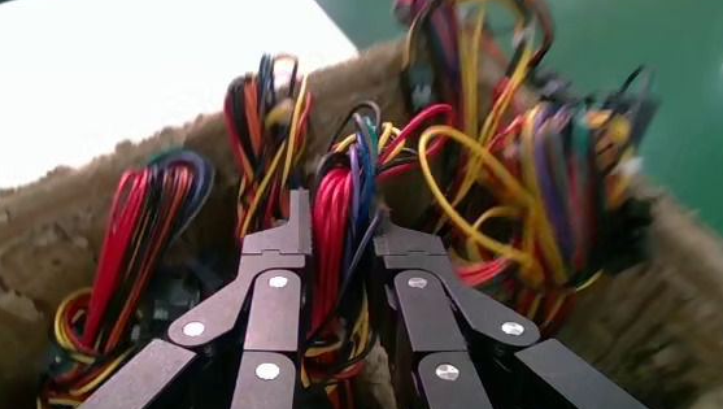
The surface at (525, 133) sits 7.0 inches from the camera.
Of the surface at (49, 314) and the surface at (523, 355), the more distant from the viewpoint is the surface at (49, 314).
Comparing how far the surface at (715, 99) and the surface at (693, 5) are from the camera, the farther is the surface at (693, 5).
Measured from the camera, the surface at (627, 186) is 7.6 inches away.
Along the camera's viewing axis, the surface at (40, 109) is 24.1 inches out.
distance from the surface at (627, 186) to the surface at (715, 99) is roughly 68.3 inches
